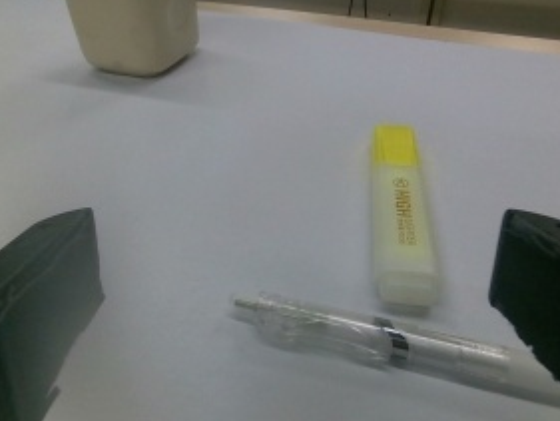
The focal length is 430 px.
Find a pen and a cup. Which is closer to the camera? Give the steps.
Pen: pixel (371, 340), depth ≈ 15.2 cm
Cup: pixel (130, 6), depth ≈ 30.5 cm
Depths: 15.2 < 30.5
Answer: pen
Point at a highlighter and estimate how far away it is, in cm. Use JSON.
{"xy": [405, 220], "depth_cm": 18.3}
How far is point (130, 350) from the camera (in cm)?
15.8
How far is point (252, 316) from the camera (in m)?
0.167
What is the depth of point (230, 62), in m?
0.361
